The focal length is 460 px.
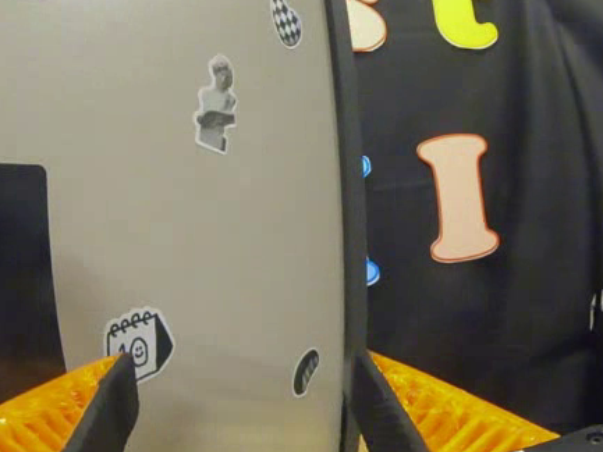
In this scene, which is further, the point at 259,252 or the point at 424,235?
the point at 424,235

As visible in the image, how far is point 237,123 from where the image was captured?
263 millimetres

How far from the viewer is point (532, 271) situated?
904 millimetres

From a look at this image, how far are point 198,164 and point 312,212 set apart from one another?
13.4 centimetres

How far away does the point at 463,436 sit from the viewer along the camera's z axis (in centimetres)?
9.7

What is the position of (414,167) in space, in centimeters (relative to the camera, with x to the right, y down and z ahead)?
(23.7, -13.3, 90.0)

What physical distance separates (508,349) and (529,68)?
2.430ft

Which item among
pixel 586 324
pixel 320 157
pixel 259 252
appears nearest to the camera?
pixel 259 252

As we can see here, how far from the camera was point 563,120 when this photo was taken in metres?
0.887

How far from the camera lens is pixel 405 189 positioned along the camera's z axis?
0.897m

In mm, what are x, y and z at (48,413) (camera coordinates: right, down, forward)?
(-67, 62, 99)

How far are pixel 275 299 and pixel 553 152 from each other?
871mm

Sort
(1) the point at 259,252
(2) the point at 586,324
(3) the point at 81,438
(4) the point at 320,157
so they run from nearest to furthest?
(3) the point at 81,438
(1) the point at 259,252
(4) the point at 320,157
(2) the point at 586,324

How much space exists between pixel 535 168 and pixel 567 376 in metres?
0.568

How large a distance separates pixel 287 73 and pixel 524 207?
2.575ft

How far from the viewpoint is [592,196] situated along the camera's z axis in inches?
33.69

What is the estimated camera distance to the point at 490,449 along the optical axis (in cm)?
8.9

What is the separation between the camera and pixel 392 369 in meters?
0.139

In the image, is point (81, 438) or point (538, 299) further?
point (538, 299)

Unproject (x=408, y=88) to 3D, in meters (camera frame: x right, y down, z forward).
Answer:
(0.241, -0.331, 0.905)

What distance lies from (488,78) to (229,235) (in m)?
0.905

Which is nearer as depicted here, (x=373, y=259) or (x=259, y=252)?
(x=259, y=252)

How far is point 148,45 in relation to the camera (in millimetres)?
197
